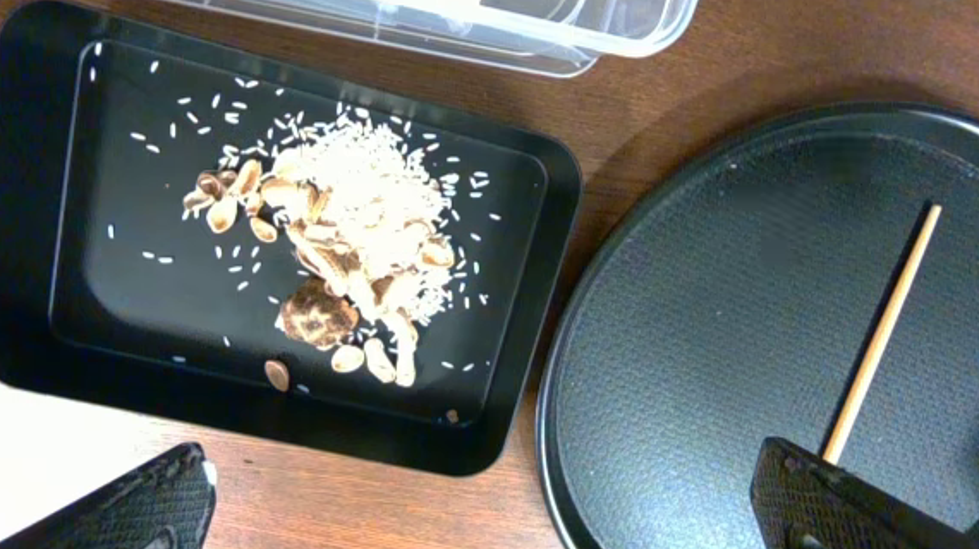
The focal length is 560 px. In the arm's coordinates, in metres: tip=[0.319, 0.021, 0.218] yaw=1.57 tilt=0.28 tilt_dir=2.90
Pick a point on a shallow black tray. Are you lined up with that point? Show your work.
Shallow black tray: pixel (40, 170)
Going straight down, the gripper lands at: (458, 259)
Offset right in the picture ≈ -0.213 m
Offset up in the picture ≈ 0.048 m
Picture right, in the arm's axes = (cos(yaw), sin(yaw)) = (cos(1.57), sin(1.57)) = (0.001, 1.000)
Picture up, in the arm's axes = (-sin(yaw), cos(yaw)) = (-1.000, 0.001)
Move = offset right × picture right + offset up × picture up = -0.213 × (0.001, 1.000) + 0.048 × (-1.000, 0.001) = (-0.048, -0.213) m
Goal = tip + move = (0.319, 0.021) + (-0.048, -0.213) = (0.271, -0.192) m
Distance to move = √((-0.048)² + (-0.213)²) = 0.218 m
Lined up (within 0.02 m)? 0.218 ≥ 0.02, so no
